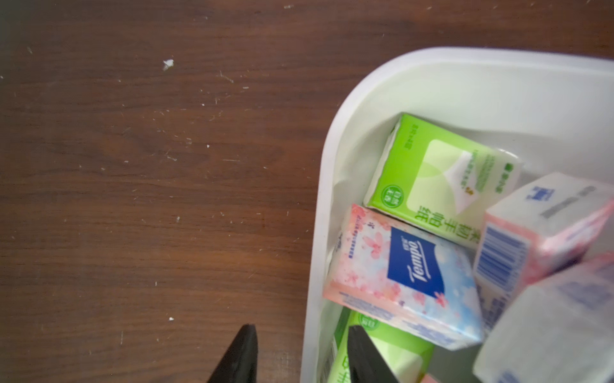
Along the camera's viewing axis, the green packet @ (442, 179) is 0.13 m out.
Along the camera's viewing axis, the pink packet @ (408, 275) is 0.11 m out.
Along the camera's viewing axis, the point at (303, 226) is 0.16 m out.
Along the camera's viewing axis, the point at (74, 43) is 0.16 m out.
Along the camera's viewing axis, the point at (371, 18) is 0.15 m out.
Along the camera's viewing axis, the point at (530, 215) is 0.11 m out.
